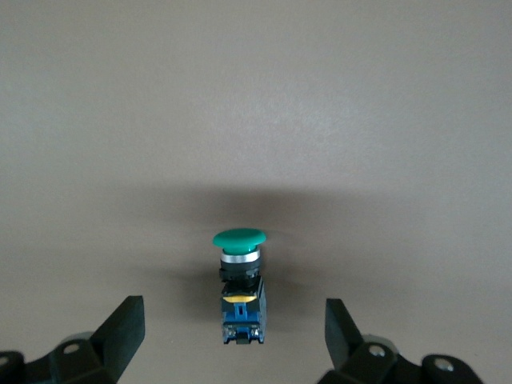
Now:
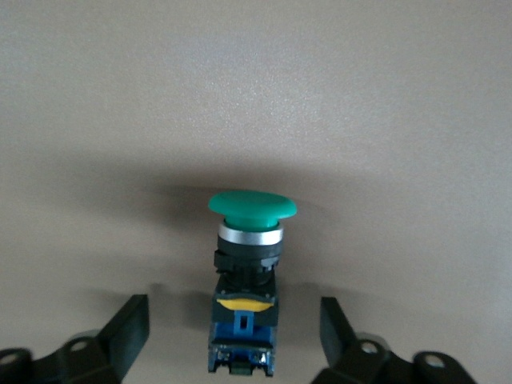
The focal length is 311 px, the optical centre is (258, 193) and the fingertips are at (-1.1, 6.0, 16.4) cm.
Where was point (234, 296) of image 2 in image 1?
[232, 294]
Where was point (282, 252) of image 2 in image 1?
[261, 264]
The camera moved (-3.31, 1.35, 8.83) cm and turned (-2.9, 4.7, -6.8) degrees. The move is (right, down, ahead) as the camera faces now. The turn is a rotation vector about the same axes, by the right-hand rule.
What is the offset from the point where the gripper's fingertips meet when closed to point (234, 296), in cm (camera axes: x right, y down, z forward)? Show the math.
Same point in image 1: (232, 294)
Lens distortion: small
With the camera's turn undone = (232, 294) rotated by (2.9, -4.7, 6.8) degrees = (196, 273)
Disparity in x = 196 − 234 = -38 px
Pixels from centre = 196 − 258 = -62 px
Depth = (focal length × move right − pixels from centre × move ahead) ÷ disparity = (311 × (-3.31) − (-62) × 8.83) ÷ (-38) = (-1029.41 − (-547.46)) ÷ (-38) = -481.95 ÷ (-38) = 12.7 cm
Right of the camera = (x − centre x) × depth ÷ focal length = (234 − 258) × 12.7 ÷ 311 = -1.0 cm
Down from the camera = (y − centre y) × depth ÷ focal length = (296 − 193) × 12.7 ÷ 311 = 4.2 cm
From the fingertips = (right, down, depth) − fingertips = (-1.0, 4.2, 12.7) − (-1.1, 6.0, 16.4) = (0.1, -1.8, -3.7) cm
Between the fingers? no
